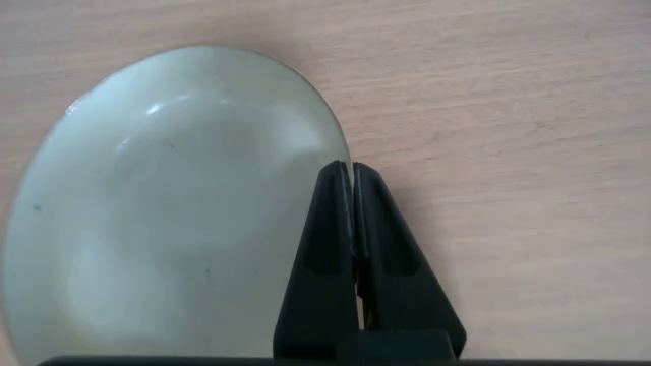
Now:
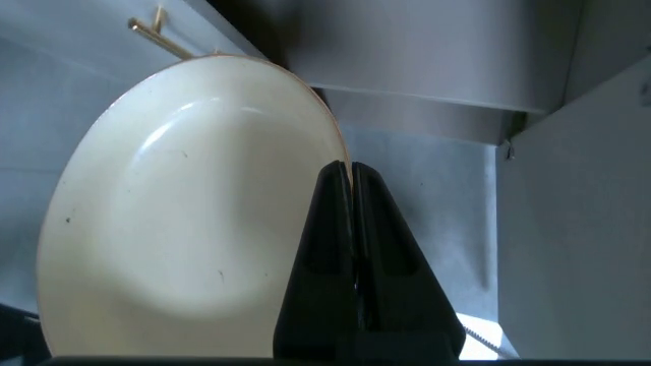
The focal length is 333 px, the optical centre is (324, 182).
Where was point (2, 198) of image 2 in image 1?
out of view
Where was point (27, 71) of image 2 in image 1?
out of view
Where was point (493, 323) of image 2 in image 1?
out of view
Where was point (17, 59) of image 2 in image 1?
out of view
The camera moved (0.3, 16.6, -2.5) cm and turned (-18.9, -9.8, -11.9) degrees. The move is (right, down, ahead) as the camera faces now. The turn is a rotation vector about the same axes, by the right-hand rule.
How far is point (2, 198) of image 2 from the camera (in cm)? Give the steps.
Match in image 1: out of view, so can't triangulate
Estimated depth ≈ 55.3 cm
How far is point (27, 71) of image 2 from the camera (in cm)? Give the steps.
Match in image 1: out of view, so can't triangulate
Estimated depth ≈ 53.2 cm
